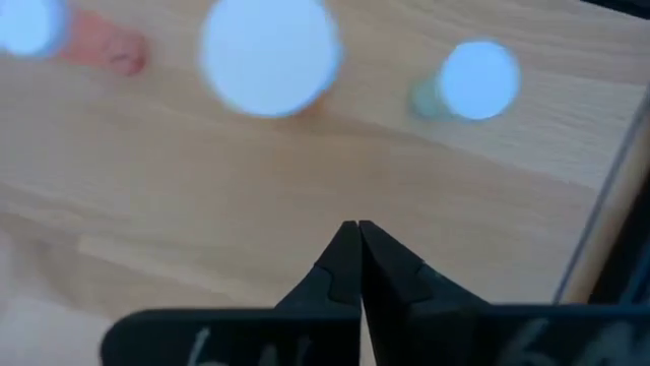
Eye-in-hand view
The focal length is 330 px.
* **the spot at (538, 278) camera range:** 0.180 m
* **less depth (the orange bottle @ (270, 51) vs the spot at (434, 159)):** the orange bottle @ (270, 51)
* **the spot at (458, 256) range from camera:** 0.181 m
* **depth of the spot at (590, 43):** 0.160 m
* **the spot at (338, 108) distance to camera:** 0.172 m
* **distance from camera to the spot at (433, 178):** 0.175 m
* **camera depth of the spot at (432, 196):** 0.176 m
